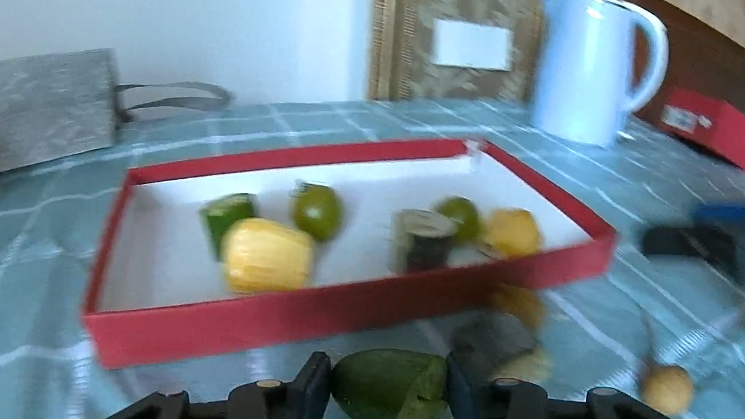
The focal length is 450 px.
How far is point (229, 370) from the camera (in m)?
0.19
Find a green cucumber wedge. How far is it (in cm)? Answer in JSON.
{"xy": [390, 390], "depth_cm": 12.5}
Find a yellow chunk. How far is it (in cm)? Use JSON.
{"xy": [267, 254], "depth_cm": 23.0}
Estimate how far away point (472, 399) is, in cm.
10.3
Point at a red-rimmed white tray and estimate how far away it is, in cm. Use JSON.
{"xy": [134, 322], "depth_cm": 16.9}
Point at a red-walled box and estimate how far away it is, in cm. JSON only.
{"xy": [702, 120], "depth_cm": 67.2}
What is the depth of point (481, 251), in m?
0.30
